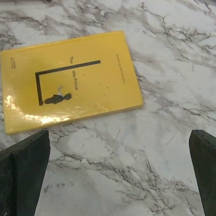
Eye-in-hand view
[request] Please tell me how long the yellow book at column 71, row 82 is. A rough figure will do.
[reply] The span of the yellow book at column 71, row 82 along its longest direction is 217 mm.
